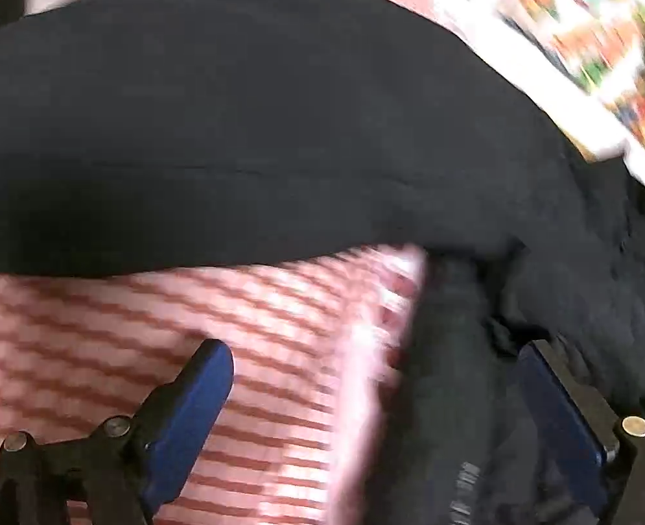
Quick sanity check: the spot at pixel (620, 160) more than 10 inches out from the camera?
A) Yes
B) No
A
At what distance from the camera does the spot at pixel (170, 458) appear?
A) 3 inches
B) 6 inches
A
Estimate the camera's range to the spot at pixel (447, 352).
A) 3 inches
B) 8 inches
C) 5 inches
B
